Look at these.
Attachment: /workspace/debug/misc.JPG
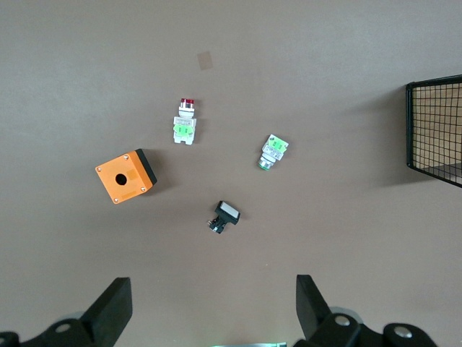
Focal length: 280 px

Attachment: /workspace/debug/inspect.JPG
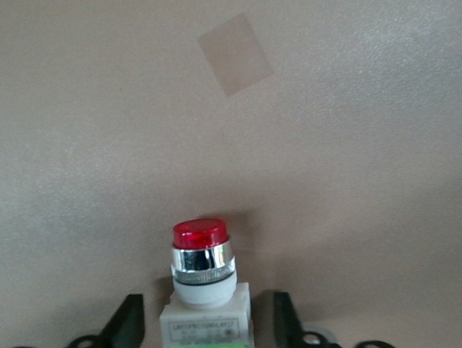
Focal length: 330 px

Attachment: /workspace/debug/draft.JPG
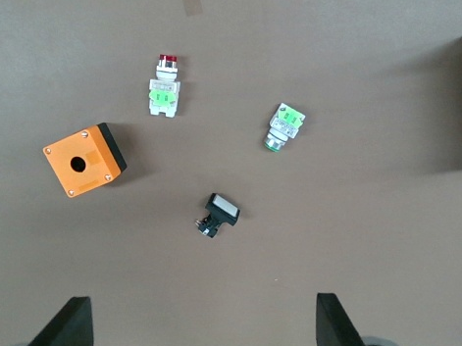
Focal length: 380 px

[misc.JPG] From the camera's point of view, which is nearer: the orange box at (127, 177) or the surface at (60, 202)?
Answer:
The orange box at (127, 177).
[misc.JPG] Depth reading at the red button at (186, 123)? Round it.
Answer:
20 inches.
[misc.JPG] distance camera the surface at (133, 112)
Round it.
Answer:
21 inches.
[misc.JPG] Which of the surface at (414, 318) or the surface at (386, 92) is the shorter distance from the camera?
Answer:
The surface at (386, 92).
